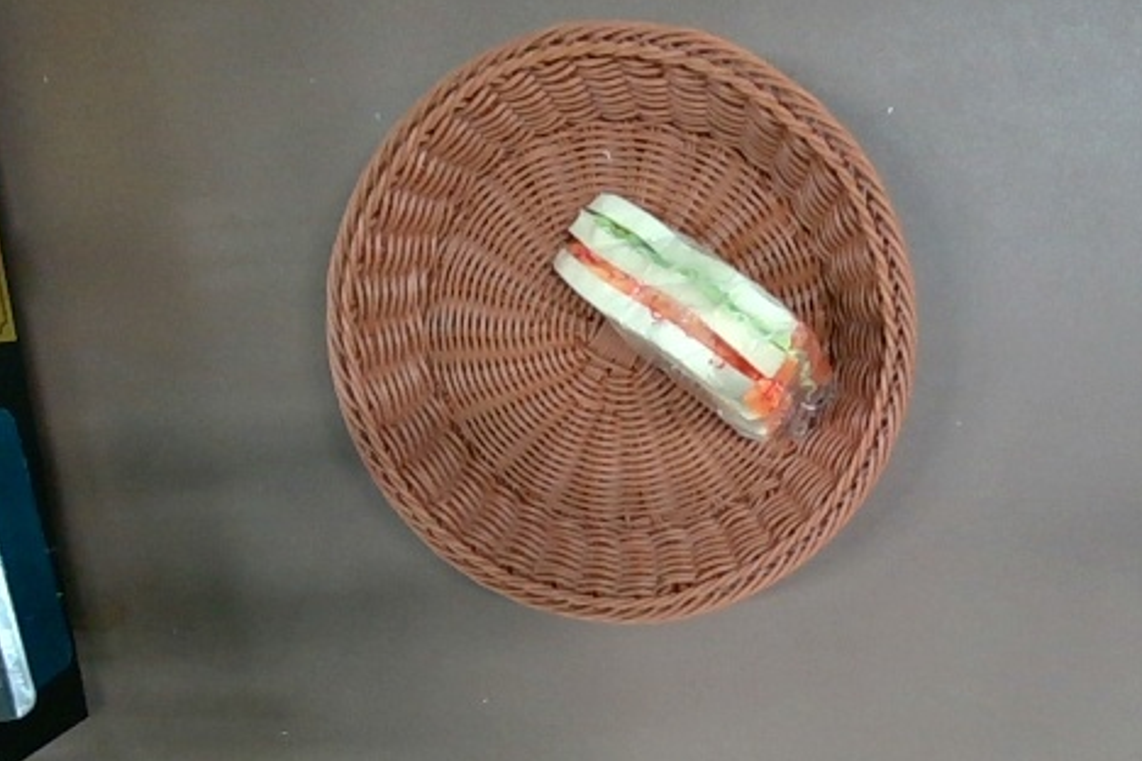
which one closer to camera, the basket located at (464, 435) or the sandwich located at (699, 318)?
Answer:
The sandwich
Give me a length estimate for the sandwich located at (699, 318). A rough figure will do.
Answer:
16 cm
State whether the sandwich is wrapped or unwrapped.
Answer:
Wrapped in clear plastic
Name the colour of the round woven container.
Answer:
Reddish brown
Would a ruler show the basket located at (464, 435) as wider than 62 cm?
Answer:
No
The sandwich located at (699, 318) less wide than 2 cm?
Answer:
No
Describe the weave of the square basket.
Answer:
The basket is round, not square; its woven strands radiate from the centre
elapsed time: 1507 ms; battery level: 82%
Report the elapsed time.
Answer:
1507 ms
